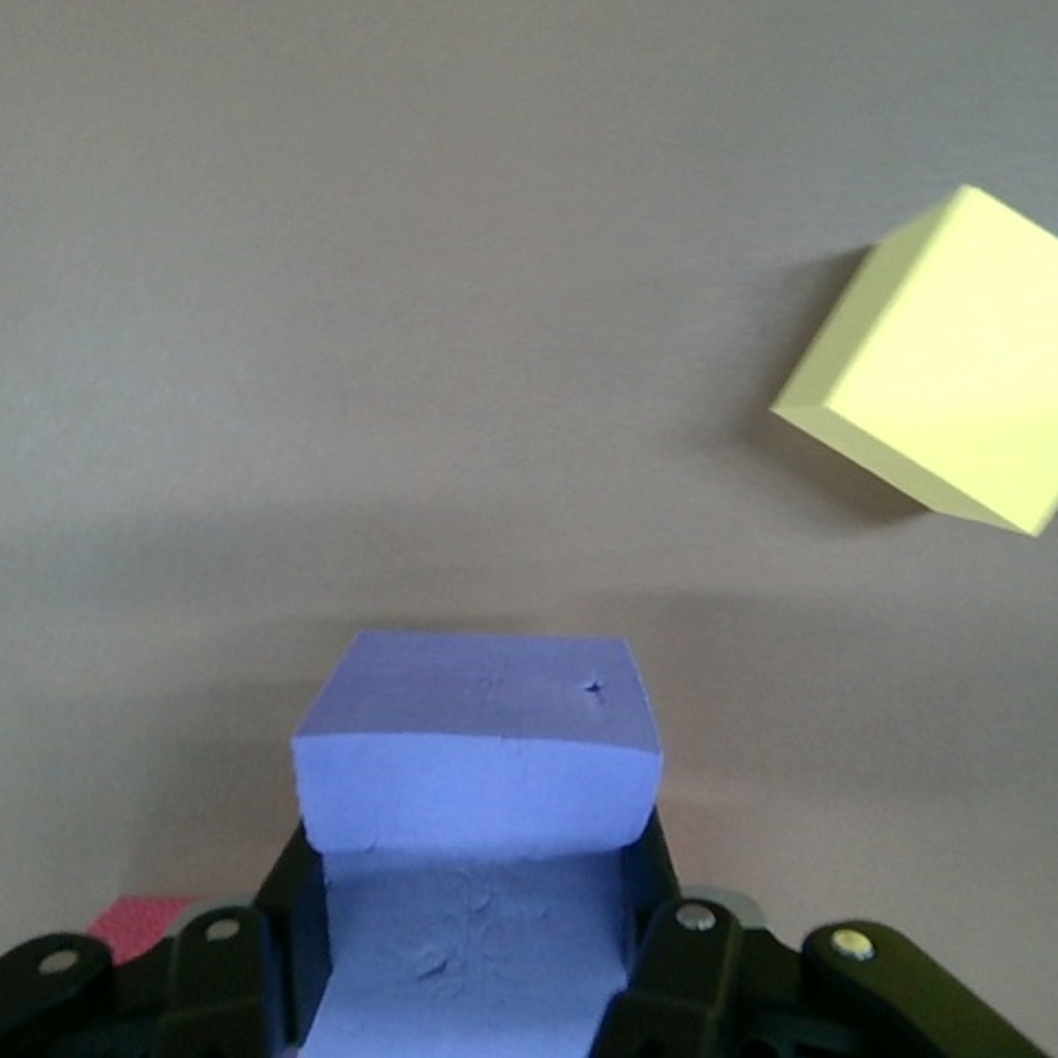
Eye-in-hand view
Of the yellow block at pixel (x=984, y=353) and the purple block at pixel (x=439, y=743), the one in front from the camera's view is the purple block.
A gripper closing on the purple block at pixel (x=439, y=743) needs an opening of about 0.06 metres.
